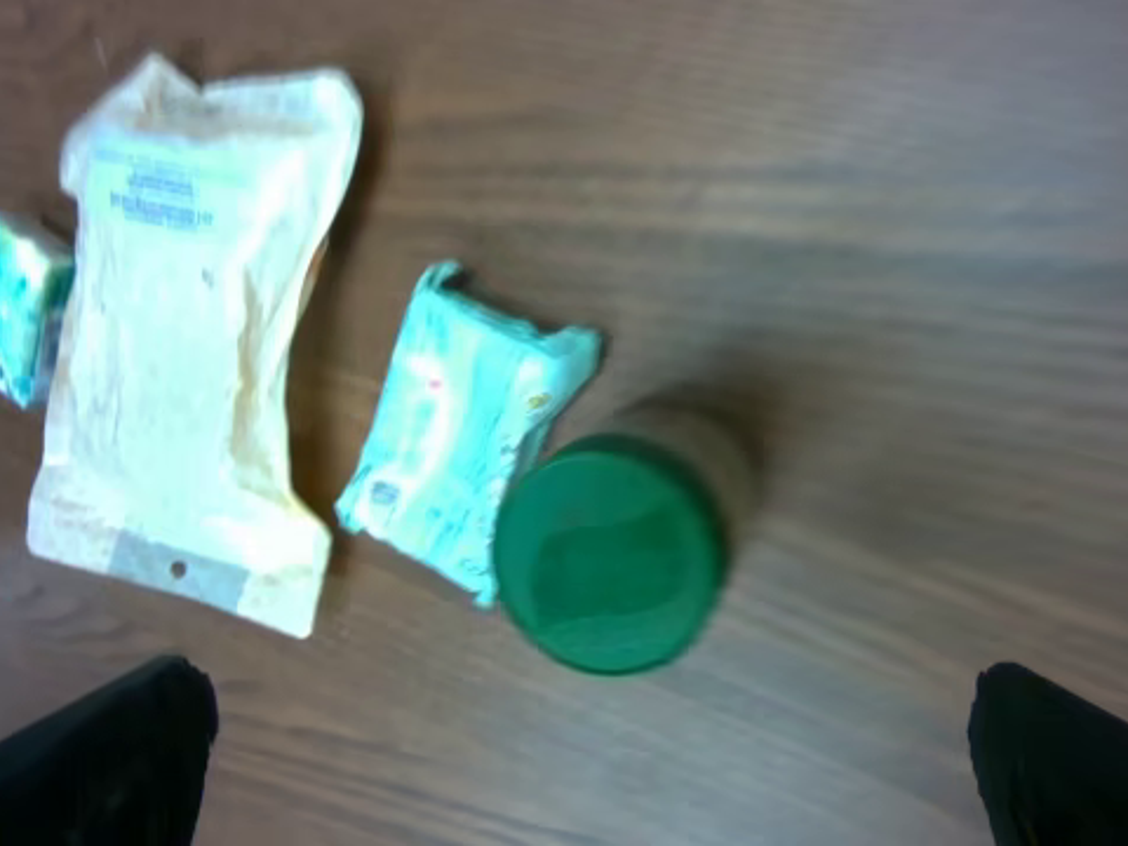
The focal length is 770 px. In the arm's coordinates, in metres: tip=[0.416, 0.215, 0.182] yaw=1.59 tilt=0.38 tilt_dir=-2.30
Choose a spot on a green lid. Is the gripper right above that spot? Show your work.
Green lid: pixel (609, 553)
Where the gripper would land: (758, 431)
Offset right in the picture ≈ -0.031 m
Offset up in the picture ≈ -0.020 m
Picture right, in the arm's axes = (cos(yaw), sin(yaw)) = (cos(1.59), sin(1.59)) = (-0.019, 1.000)
Picture up, in the arm's axes = (-sin(yaw), cos(yaw)) = (-1.000, -0.019)
Move = offset right × picture right + offset up × picture up = -0.031 × (-0.019, 1.000) + (-0.020) × (-1.000, -0.019) = (0.021, -0.031) m
New position = tip + move = (0.416, 0.215) + (0.021, -0.031) = (0.437, 0.184) m
Distance to move = √(0.021² + (-0.031)²) = 0.037 m
Lined up (within 0.02 m)? 0.037 ≥ 0.02, so no
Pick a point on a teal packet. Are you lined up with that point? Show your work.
Teal packet: pixel (485, 377)
Where the gripper would land: (758, 431)
Offset right in the picture ≈ -0.093 m
Offset up in the picture ≈ 0.020 m
Picture right, in the arm's axes = (cos(yaw), sin(yaw)) = (cos(1.59), sin(1.59)) = (-0.019, 1.000)
Picture up, in the arm's axes = (-sin(yaw), cos(yaw)) = (-1.000, -0.019)
Move = offset right × picture right + offset up × picture up = -0.093 × (-0.019, 1.000) + 0.020 × (-1.000, -0.019) = (-0.018, -0.093) m
New position = tip + move = (0.416, 0.215) + (-0.018, -0.093) = (0.398, 0.122) m
Distance to move = √((-0.018)² + (-0.093)²) = 0.095 m
Lined up (within 0.02 m)? 0.095 ≥ 0.02, so no
